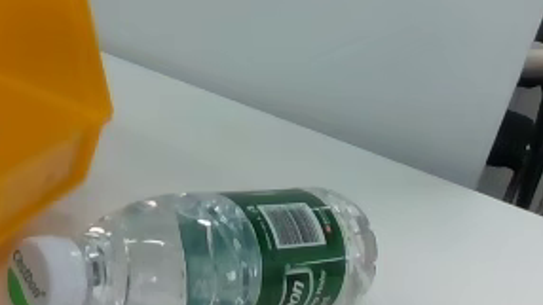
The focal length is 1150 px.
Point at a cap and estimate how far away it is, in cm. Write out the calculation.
Pixel: (48, 277)
Edge pixels: (8, 280), (88, 280)
Size in the image = 88 - 8 = 80 px
True size ≈ 3.0 cm
Depth = focal length · true size / size in the image = 1150 · 3.0 / 80 = 43.1 cm
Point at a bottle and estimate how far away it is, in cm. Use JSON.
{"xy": [171, 268], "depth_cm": 45.2}
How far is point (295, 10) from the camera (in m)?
0.864
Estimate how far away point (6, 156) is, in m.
0.551
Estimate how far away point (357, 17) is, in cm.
85.5
